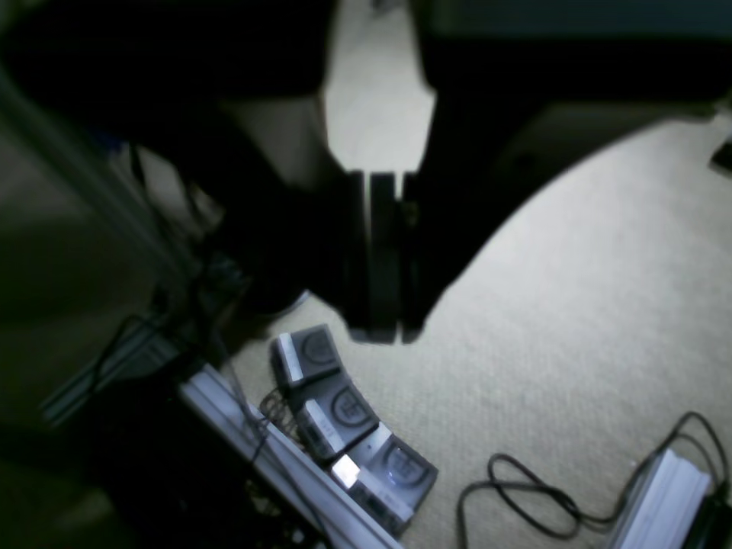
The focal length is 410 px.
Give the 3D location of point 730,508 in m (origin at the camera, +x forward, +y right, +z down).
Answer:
(0.555, 0.505, 0.325)

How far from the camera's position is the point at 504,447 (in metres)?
0.683

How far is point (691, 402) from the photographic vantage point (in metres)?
0.699

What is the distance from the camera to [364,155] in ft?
3.568

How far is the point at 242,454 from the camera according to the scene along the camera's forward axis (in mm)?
679

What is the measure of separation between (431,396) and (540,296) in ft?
1.025

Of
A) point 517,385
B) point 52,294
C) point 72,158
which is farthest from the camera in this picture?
point 52,294

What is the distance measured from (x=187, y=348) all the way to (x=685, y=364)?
92.8 centimetres

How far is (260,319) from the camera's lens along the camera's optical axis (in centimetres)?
84.8

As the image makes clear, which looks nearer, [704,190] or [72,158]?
[72,158]

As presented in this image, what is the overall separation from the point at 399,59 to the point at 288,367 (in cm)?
106.9

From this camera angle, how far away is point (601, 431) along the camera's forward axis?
0.685m

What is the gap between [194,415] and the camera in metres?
0.718

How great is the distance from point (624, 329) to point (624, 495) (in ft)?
0.972

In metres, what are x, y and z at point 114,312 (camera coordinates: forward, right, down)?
(0.960, -0.575, 0.087)

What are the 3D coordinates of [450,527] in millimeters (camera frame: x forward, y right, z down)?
(628, 129, 386)

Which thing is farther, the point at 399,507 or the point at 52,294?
the point at 52,294

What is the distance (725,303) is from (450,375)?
0.561m

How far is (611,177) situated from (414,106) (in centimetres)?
55.5

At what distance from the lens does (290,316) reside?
0.847m

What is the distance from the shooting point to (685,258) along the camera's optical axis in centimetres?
86.0

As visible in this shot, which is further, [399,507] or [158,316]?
[158,316]

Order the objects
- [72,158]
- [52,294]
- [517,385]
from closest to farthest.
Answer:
1. [72,158]
2. [517,385]
3. [52,294]
